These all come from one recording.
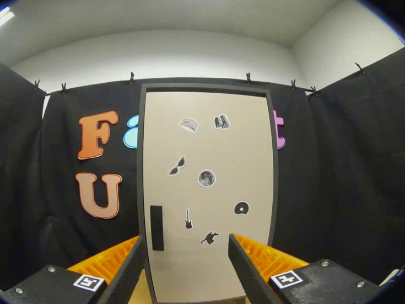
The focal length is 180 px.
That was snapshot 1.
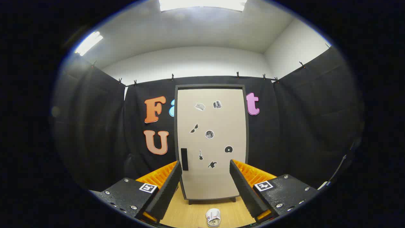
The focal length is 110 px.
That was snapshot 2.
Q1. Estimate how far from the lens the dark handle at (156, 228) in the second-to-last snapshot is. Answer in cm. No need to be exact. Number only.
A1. 40

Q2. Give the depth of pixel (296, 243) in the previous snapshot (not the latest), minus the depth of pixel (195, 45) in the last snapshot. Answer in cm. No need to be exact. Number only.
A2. -76

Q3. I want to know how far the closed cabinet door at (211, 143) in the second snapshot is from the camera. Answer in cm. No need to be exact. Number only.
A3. 49

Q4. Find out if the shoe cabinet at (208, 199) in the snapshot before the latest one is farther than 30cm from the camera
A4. yep

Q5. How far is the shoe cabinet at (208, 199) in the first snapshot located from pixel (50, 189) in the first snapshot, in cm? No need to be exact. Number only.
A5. 100

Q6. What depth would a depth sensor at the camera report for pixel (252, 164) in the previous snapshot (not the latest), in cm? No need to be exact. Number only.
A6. 46

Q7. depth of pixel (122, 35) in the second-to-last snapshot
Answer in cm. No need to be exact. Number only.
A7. 152

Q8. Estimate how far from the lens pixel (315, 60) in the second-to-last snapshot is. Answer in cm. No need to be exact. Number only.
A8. 145

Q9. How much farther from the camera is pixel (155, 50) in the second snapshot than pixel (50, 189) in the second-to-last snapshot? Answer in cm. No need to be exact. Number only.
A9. 98

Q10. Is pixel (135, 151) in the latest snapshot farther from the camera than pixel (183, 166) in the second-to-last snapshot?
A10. yep

